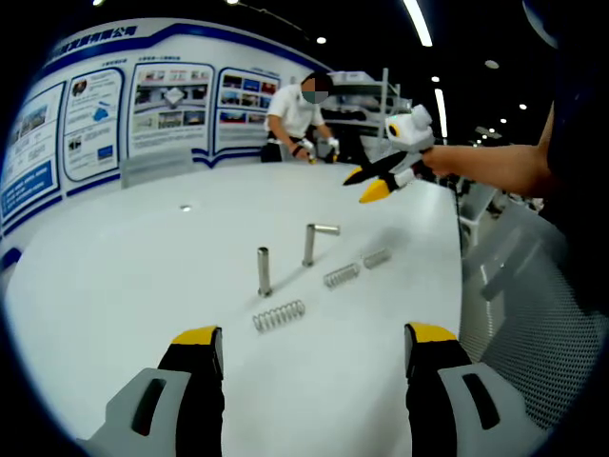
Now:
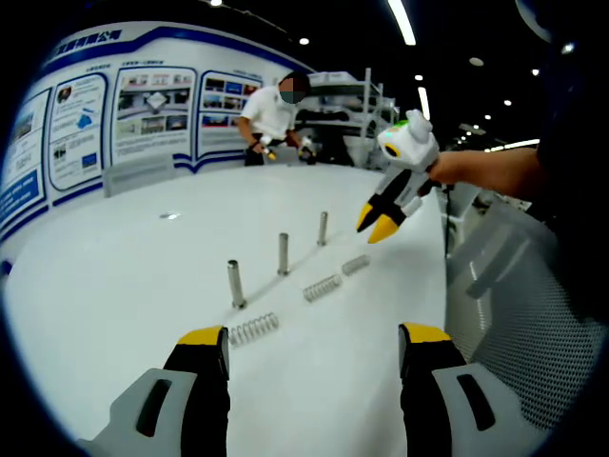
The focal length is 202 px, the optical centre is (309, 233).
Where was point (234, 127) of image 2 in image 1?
[252, 123]
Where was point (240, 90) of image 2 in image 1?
[257, 88]
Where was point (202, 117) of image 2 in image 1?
[219, 113]
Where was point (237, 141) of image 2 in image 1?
[254, 138]
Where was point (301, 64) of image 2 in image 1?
[318, 63]
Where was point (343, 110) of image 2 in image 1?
[360, 110]
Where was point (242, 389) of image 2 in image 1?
[266, 375]
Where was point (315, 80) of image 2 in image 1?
[333, 79]
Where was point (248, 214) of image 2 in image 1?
[270, 208]
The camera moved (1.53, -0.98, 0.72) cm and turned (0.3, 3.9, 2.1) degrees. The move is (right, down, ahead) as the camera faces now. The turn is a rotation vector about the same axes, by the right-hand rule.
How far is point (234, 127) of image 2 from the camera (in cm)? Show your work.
Same point in image 1: (252, 123)
Lens distortion: too large to triangulate
Depth by eye ≈ 214.7 cm
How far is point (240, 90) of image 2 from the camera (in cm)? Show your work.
Same point in image 1: (257, 88)
Lens distortion: too large to triangulate
Depth by eye ≈ 196.0 cm
